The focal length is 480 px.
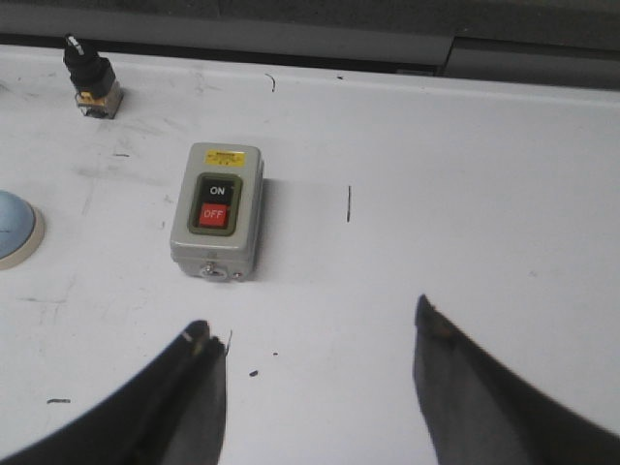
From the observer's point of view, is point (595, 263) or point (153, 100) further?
point (153, 100)

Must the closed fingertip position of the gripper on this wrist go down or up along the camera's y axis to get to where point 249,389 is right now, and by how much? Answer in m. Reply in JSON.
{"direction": "down", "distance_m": 0.084}

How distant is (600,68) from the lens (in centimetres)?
47.6

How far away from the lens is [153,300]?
359 mm

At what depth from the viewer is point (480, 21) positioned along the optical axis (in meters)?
0.428

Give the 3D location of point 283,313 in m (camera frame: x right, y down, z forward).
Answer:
(-0.018, 0.069, 0.358)

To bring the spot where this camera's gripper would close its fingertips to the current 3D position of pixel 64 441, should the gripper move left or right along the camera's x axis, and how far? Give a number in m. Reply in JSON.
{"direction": "left", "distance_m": 0.037}

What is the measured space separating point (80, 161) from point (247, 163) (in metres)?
0.164

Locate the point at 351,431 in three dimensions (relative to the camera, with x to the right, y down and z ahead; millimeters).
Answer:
(29, 139, 318)

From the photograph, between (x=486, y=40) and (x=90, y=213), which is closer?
(x=90, y=213)

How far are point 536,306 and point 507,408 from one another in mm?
332

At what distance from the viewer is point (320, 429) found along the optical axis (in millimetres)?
318

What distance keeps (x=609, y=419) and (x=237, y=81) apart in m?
0.420

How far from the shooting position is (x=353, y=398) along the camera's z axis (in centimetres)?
32.9

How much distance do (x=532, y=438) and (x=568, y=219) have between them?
1.304 feet

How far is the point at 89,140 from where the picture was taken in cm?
43.6

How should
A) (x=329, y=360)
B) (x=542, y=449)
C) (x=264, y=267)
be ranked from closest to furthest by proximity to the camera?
(x=542, y=449)
(x=329, y=360)
(x=264, y=267)

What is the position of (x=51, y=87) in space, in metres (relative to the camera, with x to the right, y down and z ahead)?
(-0.248, -0.130, 0.467)

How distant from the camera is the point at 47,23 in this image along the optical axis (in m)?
0.482

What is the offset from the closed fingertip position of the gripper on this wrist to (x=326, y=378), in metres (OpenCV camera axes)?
(0.011, 0.078, 0.219)

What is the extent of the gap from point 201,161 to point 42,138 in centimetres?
17.5

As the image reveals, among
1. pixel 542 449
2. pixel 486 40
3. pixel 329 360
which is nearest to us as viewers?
pixel 542 449

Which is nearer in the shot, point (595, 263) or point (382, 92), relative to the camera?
point (595, 263)

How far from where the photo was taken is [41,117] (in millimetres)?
447

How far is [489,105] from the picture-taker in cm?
47.8

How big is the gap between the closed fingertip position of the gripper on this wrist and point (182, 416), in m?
0.039

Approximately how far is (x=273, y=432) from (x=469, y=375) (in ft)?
0.866
